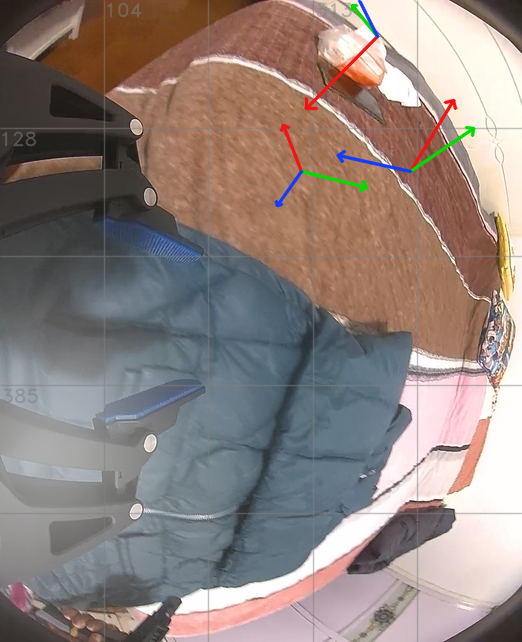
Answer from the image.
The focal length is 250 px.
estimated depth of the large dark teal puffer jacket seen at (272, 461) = 23.1 centimeters
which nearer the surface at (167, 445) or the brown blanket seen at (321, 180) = the surface at (167, 445)
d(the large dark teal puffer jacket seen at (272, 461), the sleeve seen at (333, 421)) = 7.7 centimeters
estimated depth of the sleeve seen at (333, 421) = 23.9 centimeters
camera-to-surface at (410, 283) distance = 40.5 centimeters
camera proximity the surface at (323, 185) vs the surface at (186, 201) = the surface at (186, 201)
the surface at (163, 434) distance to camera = 18.2 centimeters
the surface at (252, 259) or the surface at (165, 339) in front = the surface at (165, 339)
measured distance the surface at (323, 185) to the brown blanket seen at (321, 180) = 0.6 centimeters
